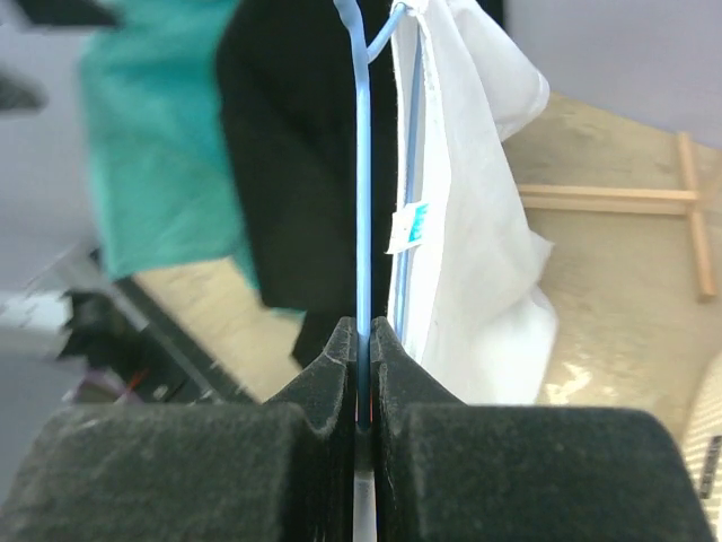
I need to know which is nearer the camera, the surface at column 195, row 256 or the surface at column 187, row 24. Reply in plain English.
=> The surface at column 195, row 256 and the surface at column 187, row 24 differ in depth, and the closer of them is the surface at column 187, row 24.
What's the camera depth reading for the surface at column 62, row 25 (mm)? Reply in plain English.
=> The camera is separated from the surface at column 62, row 25 by 283 millimeters.
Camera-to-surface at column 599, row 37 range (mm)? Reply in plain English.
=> The range from the camera to the surface at column 599, row 37 is 656 millimeters.
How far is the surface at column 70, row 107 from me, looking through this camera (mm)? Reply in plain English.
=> The surface at column 70, row 107 sits 686 millimeters from the camera.
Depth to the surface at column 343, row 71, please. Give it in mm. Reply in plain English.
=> By my estimate, the surface at column 343, row 71 is 389 millimeters from the camera.
